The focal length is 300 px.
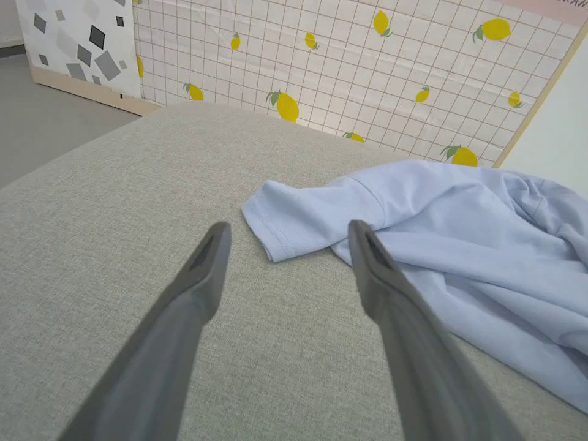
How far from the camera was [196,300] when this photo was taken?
0.076m

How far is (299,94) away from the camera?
94.5 cm

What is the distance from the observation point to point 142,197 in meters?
0.274

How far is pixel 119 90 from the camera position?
3.582 ft

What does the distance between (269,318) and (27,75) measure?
1740 millimetres

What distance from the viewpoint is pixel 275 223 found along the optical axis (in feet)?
0.845

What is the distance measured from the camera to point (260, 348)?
0.196m

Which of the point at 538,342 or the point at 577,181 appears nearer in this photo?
the point at 538,342

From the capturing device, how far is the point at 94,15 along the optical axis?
935 mm

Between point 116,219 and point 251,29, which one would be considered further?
point 251,29

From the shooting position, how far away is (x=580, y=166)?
3.231 ft

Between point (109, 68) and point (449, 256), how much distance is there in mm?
1282

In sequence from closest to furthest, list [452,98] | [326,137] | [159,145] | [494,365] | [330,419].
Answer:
[330,419] < [494,365] < [159,145] < [326,137] < [452,98]

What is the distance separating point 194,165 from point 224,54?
0.769 meters

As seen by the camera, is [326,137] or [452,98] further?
[452,98]

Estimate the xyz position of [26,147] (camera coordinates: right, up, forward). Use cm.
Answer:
(-85.1, 23.2, 87.2)

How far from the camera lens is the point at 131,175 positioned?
297 millimetres

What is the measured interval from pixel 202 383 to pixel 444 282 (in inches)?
7.81

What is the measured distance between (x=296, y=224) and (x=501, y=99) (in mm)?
871

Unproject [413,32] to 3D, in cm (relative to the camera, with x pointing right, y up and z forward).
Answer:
(31.8, 50.1, 78.0)

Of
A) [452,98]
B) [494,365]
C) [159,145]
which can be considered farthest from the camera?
[452,98]

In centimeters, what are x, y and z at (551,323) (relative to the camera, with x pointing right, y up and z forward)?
(19.2, -7.7, 22.6)

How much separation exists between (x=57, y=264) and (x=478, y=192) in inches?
14.70
